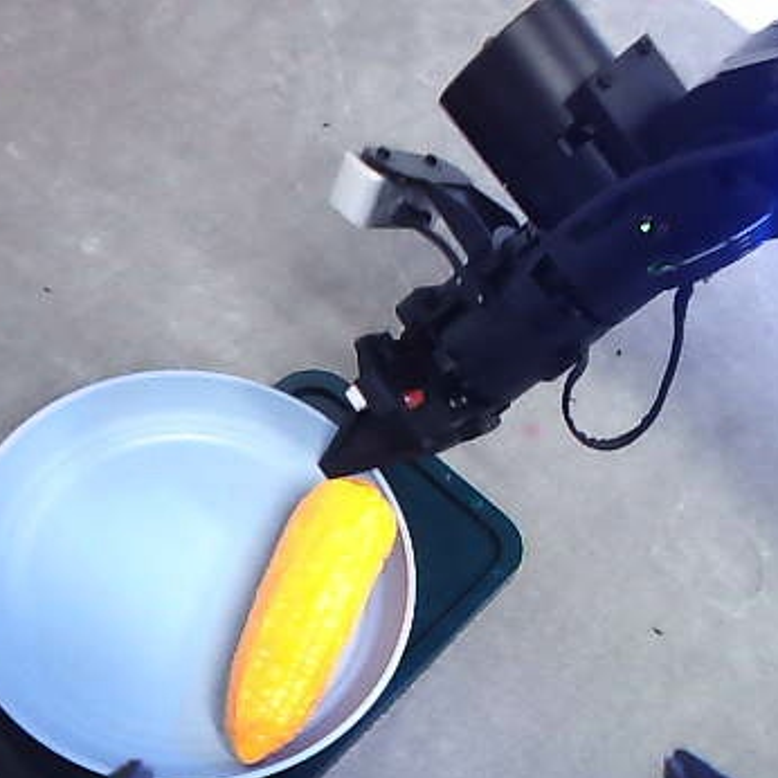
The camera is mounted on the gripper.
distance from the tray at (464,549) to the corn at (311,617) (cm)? Around 11.3 cm
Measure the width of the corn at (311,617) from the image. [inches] Around 1.9 in
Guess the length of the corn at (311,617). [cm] Around 14.5 cm
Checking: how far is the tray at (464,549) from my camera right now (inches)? Around 21.0 in
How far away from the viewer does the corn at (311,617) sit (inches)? Around 17.8 in
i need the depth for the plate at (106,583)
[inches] Around 18.9 in
